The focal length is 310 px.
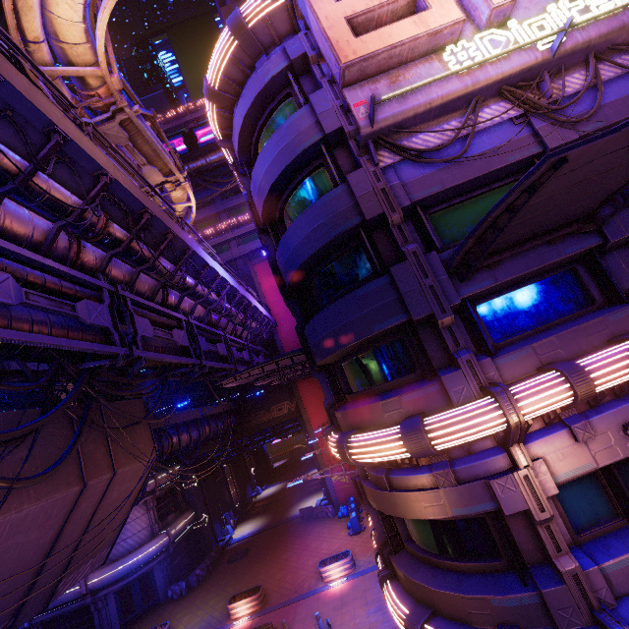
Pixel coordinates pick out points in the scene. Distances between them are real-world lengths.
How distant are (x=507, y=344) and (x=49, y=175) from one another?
12847 millimetres

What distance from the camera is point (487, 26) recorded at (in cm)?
830

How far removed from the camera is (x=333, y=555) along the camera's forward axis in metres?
20.4

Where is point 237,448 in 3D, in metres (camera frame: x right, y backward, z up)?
(-9.05, -36.88, -15.73)

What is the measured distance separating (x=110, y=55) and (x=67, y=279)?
838 centimetres

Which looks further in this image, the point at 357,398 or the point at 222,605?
the point at 222,605

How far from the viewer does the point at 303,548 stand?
24781 millimetres

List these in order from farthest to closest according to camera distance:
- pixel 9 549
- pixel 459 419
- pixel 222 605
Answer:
pixel 222 605 > pixel 9 549 > pixel 459 419

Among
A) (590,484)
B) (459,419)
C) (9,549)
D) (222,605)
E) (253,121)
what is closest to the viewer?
(459,419)

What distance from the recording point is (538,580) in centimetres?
677

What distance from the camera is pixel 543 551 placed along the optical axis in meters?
7.09

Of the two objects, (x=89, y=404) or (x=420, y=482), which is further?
(x=89, y=404)

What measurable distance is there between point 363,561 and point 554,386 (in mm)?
19508

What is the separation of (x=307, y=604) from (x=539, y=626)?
52.7ft

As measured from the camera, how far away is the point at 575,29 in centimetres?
830

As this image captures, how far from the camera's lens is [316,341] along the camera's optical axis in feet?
33.4

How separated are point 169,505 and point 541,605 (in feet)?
106

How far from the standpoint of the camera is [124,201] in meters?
9.98

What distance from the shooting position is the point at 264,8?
392 inches

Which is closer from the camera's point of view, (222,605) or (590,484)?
(590,484)

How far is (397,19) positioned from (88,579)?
3602cm

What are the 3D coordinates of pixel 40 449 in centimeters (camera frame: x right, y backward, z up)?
(-827, -951, -409)

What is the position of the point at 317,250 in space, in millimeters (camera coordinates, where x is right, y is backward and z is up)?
(103, -9461, 1937)
